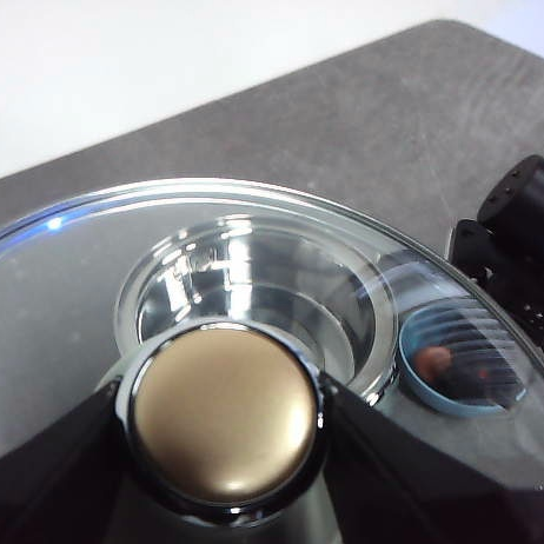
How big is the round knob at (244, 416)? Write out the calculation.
Physical size ~ 3.6 cm
Edges: (133, 412), (315, 419)
Size in the image = sqrt((315 - 133)**2 + (419 - 412)**2) = 182 px
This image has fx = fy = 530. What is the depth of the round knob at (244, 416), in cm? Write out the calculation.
Depth = focal length * physical size / size in the image = 530 * 3.6 / 182 = 10.5 cm
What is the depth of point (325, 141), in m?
0.83
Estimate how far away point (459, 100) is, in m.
0.88
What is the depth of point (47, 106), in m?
0.80
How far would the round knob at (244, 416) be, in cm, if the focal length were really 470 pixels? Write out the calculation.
Depth = focal length * physical size / size in the image = 470 * 3.6 / 182 = 9.3 cm
